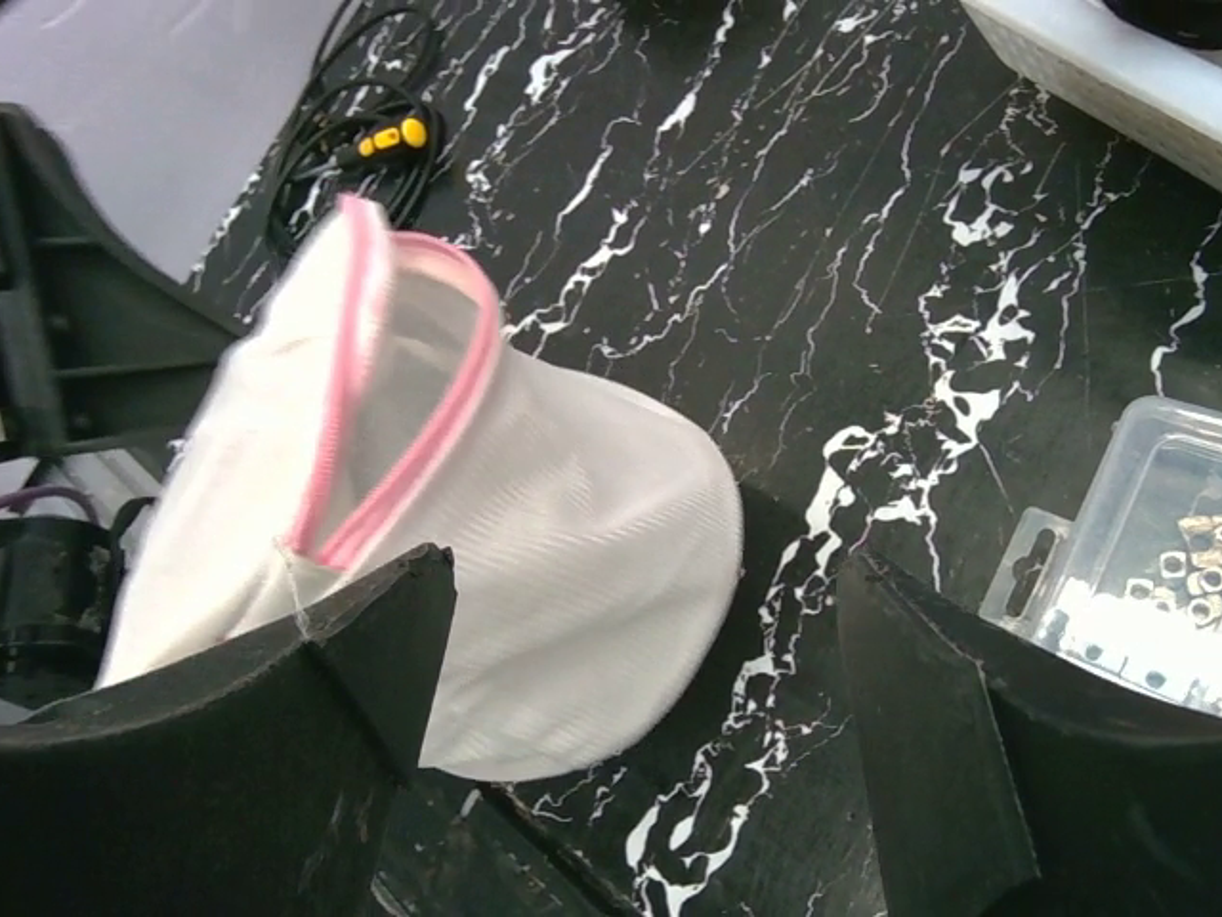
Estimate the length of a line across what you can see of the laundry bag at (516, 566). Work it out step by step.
True span ≈ 16.5 cm
Endpoints: (194, 425), (706, 650)
Apparent span = sqrt((706 - 194)^2 + (650 - 425)^2) = 559 px
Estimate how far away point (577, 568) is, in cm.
22.7
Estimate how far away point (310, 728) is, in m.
0.090
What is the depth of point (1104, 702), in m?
0.075
